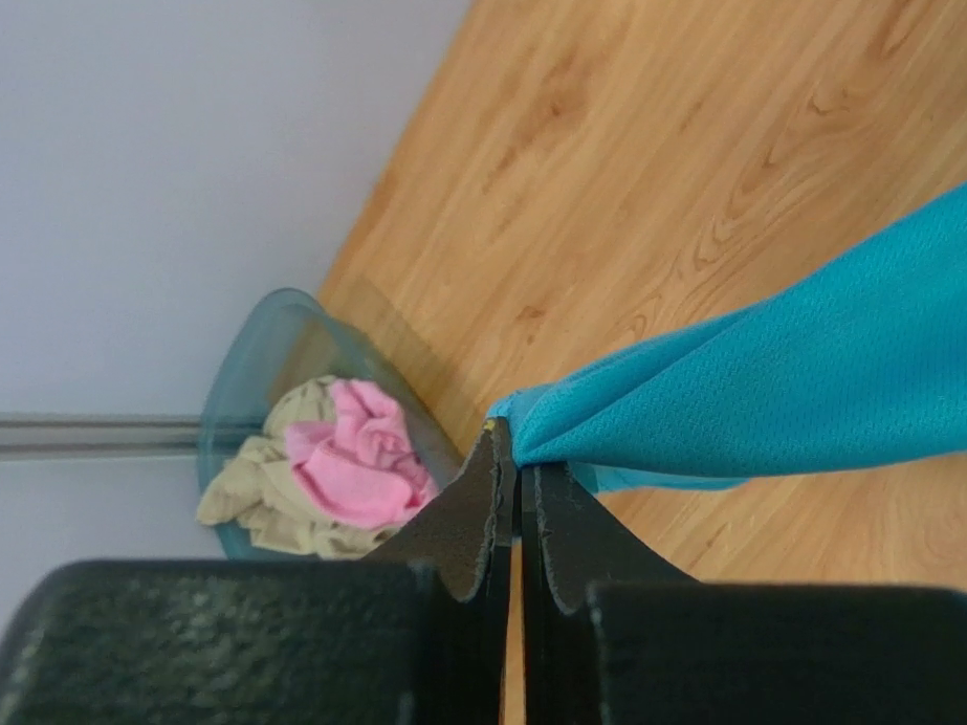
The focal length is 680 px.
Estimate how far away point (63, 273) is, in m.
0.536
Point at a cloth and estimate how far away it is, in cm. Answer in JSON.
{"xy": [358, 469], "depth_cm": 47.0}
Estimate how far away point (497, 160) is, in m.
0.565
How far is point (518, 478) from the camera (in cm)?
10.8
